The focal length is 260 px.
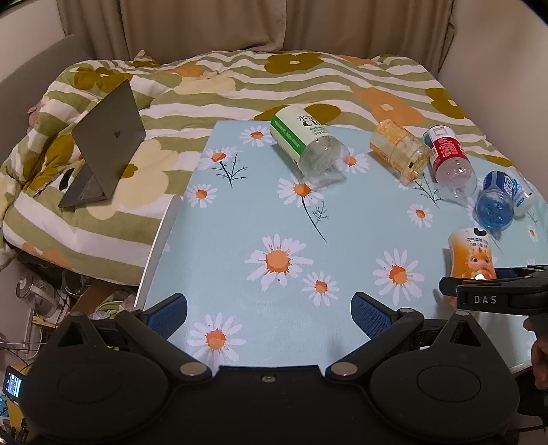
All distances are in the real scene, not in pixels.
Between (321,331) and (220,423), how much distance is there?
18.4cm

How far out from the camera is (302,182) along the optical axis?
30.7 centimetres

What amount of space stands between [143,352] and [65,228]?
0.697 m

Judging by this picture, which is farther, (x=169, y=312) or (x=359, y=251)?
(x=359, y=251)

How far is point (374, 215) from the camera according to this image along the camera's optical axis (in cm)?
28.1

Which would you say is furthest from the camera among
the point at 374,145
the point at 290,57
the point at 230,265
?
the point at 290,57

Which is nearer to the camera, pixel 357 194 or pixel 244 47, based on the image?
pixel 357 194

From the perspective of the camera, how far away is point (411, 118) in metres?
0.691

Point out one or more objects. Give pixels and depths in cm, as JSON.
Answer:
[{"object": "striped floral quilt", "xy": [240, 79], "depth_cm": 84.8}, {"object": "grey laptop", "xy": [106, 144], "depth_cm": 50.5}]

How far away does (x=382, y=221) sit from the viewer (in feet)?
0.905

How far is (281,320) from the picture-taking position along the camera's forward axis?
8.60 inches

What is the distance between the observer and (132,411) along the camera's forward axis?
0.041 m

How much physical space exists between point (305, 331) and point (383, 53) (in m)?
1.534

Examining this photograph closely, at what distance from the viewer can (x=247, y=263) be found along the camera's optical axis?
0.820 feet

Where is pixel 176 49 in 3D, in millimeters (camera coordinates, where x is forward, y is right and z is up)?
(1089, -524, 1067)

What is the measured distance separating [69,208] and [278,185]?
604mm

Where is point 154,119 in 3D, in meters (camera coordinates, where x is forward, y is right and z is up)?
(0.725, -0.380, 0.390)

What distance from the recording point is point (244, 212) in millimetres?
284
